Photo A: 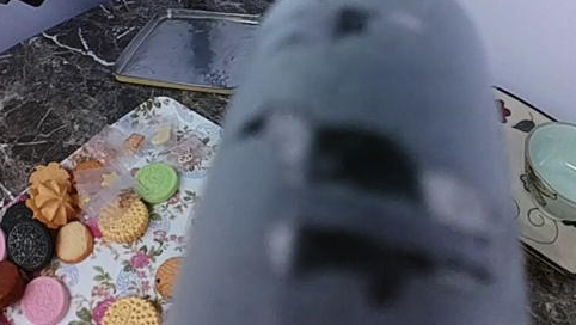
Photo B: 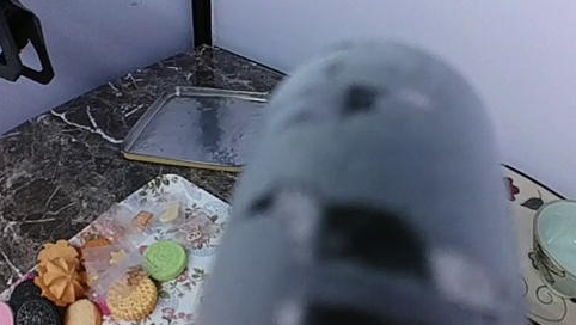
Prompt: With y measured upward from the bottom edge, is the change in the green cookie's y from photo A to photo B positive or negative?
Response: negative

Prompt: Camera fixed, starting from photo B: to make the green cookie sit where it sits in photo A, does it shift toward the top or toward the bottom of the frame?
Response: toward the top

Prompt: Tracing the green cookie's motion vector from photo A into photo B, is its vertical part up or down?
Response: down

